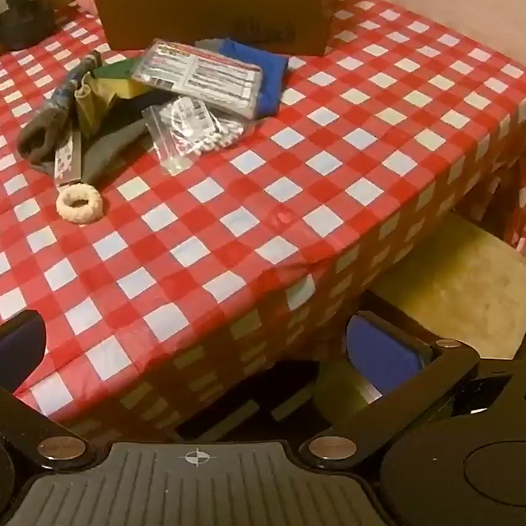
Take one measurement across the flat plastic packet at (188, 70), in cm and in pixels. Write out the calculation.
True size ≈ 14.4 cm
Edge pixels: (143, 54), (259, 95)
Apparent size = √((259 - 143)² + (95 - 54)²) = 123 px
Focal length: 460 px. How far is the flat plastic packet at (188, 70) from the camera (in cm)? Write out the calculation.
Depth = focal length × true size / apparent size = 460 × 14.4 / 123 = 53.9 cm
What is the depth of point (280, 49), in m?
0.599
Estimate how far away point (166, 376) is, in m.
0.351
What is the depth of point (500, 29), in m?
0.517
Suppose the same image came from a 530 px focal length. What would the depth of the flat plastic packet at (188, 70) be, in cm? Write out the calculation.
Depth = focal length × true size / apparent size = 530 × 14.4 / 123 = 62.0 cm
